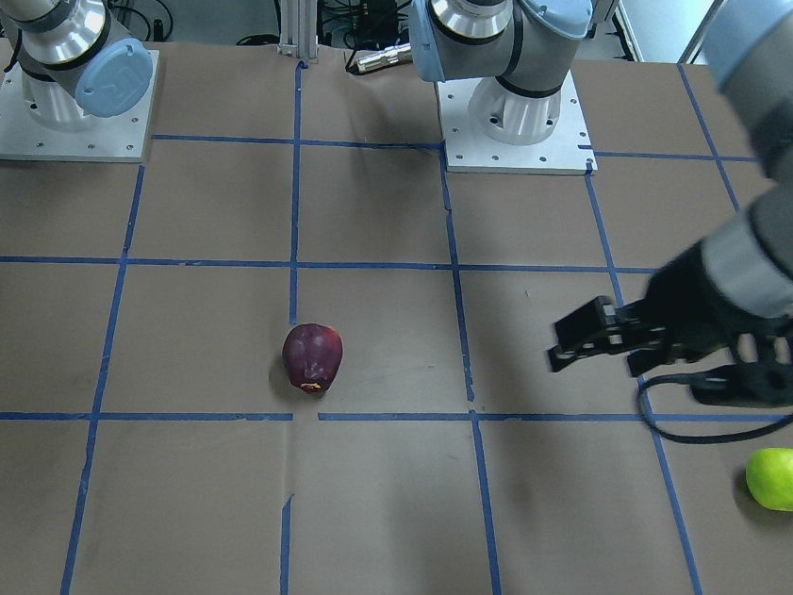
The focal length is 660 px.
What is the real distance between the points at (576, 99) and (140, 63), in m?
0.738
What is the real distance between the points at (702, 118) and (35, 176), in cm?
113.5
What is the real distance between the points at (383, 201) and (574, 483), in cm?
50.0
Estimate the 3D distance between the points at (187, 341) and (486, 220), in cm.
49.6
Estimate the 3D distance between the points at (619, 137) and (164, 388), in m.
0.862
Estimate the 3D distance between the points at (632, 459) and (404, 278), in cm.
39.0
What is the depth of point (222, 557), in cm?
76.5
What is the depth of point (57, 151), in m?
1.043
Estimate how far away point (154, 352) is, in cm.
89.6
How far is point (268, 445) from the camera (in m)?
0.832
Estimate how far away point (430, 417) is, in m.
0.861
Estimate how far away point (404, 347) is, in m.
0.909
